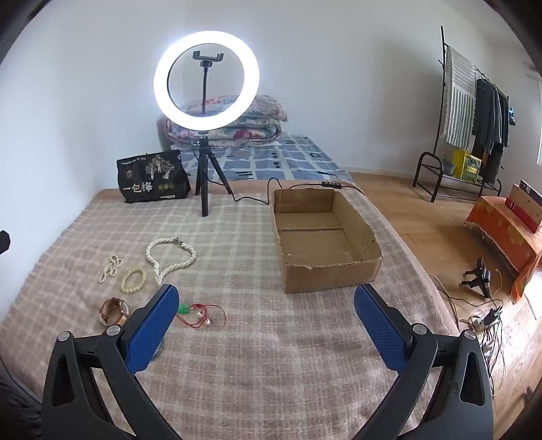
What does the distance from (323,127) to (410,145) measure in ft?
3.133

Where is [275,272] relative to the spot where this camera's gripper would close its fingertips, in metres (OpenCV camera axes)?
(0.014, 0.046, 0.225)

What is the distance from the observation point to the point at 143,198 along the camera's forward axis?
0.569 m

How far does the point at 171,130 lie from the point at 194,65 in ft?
2.370

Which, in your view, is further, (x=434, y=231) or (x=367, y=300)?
(x=434, y=231)

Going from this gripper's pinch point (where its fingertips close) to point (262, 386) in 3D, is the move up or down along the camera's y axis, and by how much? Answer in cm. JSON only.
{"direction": "down", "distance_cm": 15.6}

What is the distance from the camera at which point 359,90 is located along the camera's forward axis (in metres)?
1.369

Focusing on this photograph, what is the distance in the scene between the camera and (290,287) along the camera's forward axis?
30.8 cm

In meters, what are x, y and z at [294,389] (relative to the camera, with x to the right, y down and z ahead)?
(0.033, 0.196, 0.191)

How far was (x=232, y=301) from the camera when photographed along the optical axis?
0.302 metres

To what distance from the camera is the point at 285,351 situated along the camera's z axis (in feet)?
0.774

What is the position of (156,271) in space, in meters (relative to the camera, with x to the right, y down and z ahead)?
(-0.193, 0.082, 0.324)

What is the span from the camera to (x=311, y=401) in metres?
0.176

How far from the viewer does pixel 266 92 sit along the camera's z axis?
142.1cm

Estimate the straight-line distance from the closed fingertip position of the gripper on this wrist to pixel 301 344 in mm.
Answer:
174

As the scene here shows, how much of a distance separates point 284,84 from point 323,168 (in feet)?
3.254

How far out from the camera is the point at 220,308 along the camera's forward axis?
291mm

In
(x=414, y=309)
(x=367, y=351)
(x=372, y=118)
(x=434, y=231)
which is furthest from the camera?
(x=372, y=118)

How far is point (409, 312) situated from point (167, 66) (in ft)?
2.318

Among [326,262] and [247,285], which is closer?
[247,285]

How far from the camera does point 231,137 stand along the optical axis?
1.167 m

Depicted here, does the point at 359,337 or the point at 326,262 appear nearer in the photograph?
the point at 359,337

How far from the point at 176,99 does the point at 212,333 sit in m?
1.612

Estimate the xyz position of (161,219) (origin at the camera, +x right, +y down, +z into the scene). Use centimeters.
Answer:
(-27.4, -1.5, 49.6)

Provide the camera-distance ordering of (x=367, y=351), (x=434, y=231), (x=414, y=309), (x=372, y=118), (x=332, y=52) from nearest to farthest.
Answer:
(x=367, y=351) < (x=414, y=309) < (x=434, y=231) < (x=332, y=52) < (x=372, y=118)

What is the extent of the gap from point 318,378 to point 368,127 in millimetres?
1914

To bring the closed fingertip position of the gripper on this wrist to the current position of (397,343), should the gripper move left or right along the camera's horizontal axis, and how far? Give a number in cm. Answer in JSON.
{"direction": "right", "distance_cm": 5.0}
